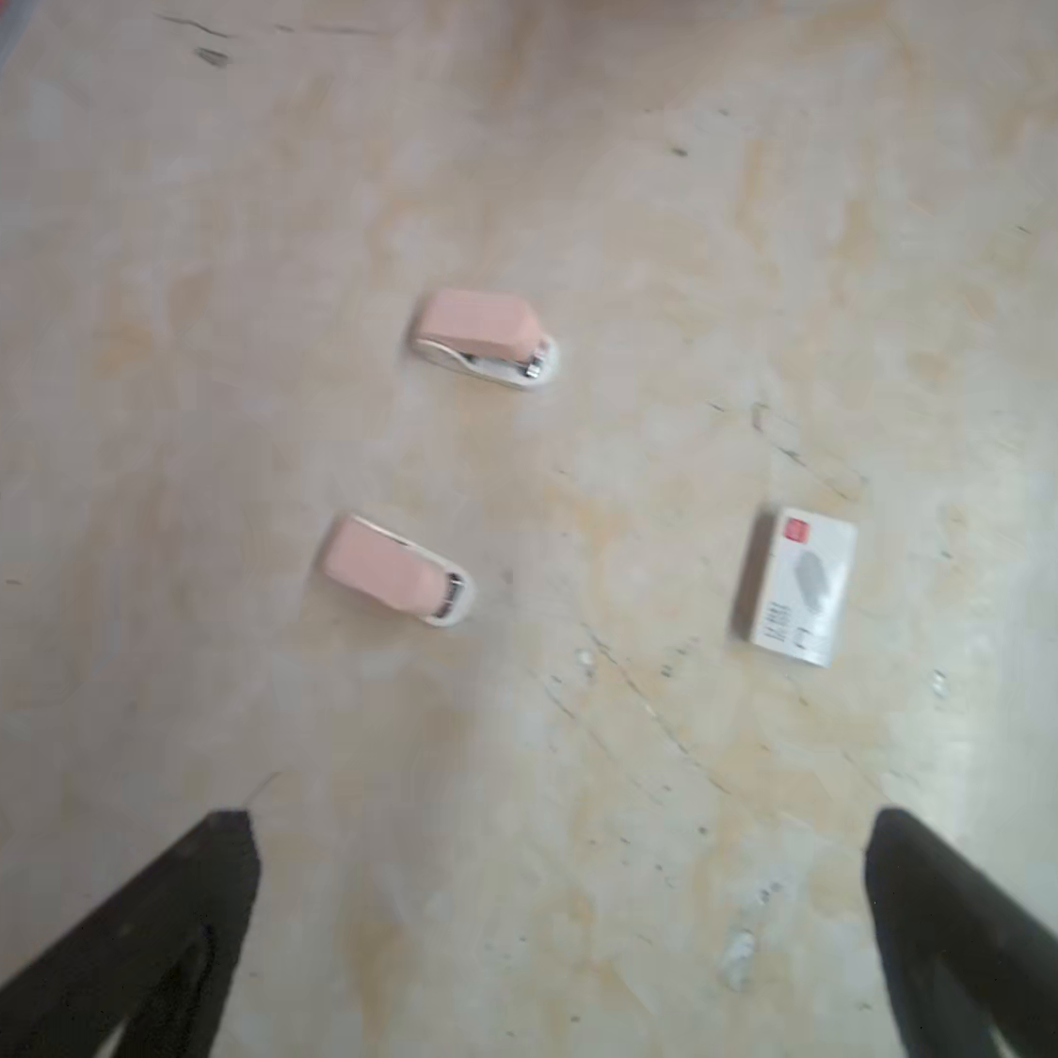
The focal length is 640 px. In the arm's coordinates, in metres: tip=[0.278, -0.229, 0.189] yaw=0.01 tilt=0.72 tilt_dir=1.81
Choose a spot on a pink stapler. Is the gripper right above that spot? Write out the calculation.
Pink stapler: at (477, 334)
Going straight down, the gripper lands at: (635, 720)
Offset right in the picture ≈ -0.063 m
Offset up in the picture ≈ 0.159 m
Picture right, in the arm's axes = (cos(yaw), sin(yaw)) = (cos(0.01), sin(0.01)) = (1.000, 0.010)
Picture up, in the arm's axes = (-sin(yaw), cos(yaw)) = (-0.010, 1.000)
Move = offset right * picture right + offset up * picture up = -0.063 * (1.000, 0.010) + 0.159 * (-0.010, 1.000) = (-0.065, 0.158) m
Goal = tip + move = (0.278, -0.229) + (-0.065, 0.158) = (0.213, -0.071) m
Length of the move = sqrt((-0.065)^2 + 0.158^2) = 0.171 m
Lined up (within 0.02 m)? 0.171 >= 0.02, so no
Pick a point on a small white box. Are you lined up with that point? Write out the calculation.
Small white box: at (816, 542)
Going straight down, the gripper lands at: (635, 720)
Offset right in the picture ≈ 0.077 m
Offset up in the picture ≈ 0.066 m
Picture right, in the arm's axes = (cos(yaw), sin(yaw)) = (cos(0.01), sin(0.01)) = (1.000, 0.010)
Picture up, in the arm's axes = (-sin(yaw), cos(yaw)) = (-0.010, 1.000)
Move = offset right * picture right + offset up * picture up = 0.077 * (1.000, 0.010) + 0.066 * (-0.010, 1.000) = (0.076, 0.067) m
Goal = tip + move = (0.278, -0.229) + (0.076, 0.067) = (0.354, -0.162) m
Length of the move = sqrt(0.076^2 + 0.067^2) = 0.101 m
Lined up (within 0.02 m)? 0.101 >= 0.02, so no
